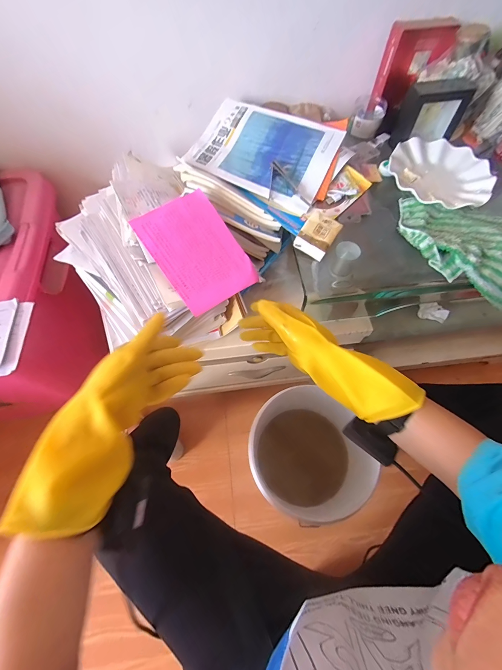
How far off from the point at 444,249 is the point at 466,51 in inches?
16.13

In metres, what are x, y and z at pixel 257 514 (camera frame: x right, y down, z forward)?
(0.018, 0.461, 0.739)

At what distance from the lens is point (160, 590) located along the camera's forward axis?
1.138 feet

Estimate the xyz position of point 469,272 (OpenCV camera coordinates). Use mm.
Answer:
(338, -97, 444)

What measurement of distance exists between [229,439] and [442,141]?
849 millimetres

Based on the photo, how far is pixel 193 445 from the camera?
808mm

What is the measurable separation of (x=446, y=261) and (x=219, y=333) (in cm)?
39.8

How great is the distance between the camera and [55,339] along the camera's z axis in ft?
2.020

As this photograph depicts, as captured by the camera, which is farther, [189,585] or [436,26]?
[436,26]

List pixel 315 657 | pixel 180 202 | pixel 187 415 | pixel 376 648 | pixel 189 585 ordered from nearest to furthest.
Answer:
pixel 315 657, pixel 376 648, pixel 189 585, pixel 180 202, pixel 187 415

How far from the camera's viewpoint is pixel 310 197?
1.697ft

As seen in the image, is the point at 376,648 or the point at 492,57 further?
the point at 492,57

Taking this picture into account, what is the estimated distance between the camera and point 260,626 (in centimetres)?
35.4

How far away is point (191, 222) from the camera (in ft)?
1.540

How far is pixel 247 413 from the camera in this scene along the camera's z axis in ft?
2.760

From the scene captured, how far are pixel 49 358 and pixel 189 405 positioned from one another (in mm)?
374

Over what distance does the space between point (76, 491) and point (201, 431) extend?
585mm

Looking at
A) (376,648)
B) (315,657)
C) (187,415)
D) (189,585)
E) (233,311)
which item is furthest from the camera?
(187,415)

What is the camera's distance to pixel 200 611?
13.56 inches

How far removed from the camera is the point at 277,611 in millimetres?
377

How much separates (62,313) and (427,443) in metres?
0.692

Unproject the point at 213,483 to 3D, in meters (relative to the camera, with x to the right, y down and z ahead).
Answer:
(-0.100, 0.399, 0.770)

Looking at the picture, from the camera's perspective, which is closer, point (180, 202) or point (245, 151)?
point (180, 202)
